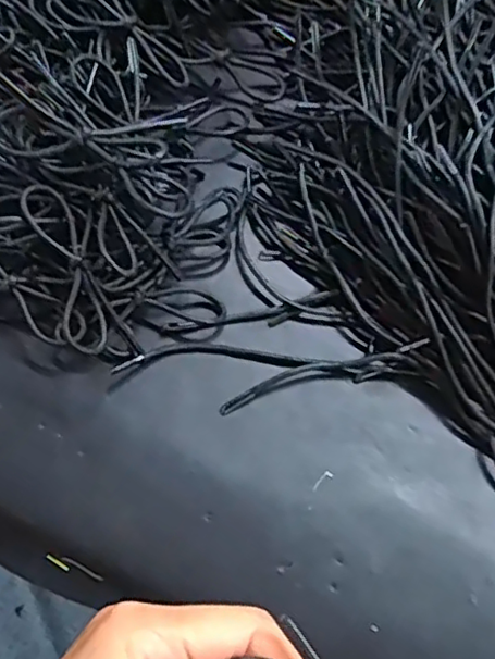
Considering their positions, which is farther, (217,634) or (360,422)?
(360,422)

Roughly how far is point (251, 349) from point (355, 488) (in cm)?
7.3

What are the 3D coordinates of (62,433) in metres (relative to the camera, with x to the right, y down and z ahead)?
(-0.078, 0.044, 0.278)

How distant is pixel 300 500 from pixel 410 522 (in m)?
0.044

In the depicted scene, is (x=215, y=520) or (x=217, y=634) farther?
(x=215, y=520)

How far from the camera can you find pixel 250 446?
0.280 metres

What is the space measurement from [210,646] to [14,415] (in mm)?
138

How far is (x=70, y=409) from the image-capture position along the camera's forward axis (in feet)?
0.922

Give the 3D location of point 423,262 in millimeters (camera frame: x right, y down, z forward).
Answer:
(73, -28, 287)

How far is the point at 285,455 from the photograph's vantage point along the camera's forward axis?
0.920 ft

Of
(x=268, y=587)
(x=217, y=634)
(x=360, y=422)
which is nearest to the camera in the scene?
(x=217, y=634)

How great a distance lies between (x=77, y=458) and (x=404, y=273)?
0.155 meters

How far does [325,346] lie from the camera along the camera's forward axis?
30.8 centimetres

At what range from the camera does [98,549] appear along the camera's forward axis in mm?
262

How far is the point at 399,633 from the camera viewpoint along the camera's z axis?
25.6 centimetres

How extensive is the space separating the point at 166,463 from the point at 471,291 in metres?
0.144

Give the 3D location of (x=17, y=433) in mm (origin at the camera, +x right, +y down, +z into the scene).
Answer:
(-97, 44, 278)

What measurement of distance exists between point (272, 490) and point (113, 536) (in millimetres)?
66

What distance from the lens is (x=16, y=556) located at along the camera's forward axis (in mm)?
269

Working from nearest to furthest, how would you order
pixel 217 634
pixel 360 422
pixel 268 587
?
pixel 217 634 < pixel 268 587 < pixel 360 422

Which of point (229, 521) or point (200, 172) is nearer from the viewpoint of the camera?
point (229, 521)

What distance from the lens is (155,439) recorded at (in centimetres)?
27.7

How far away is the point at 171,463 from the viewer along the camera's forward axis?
0.274 m
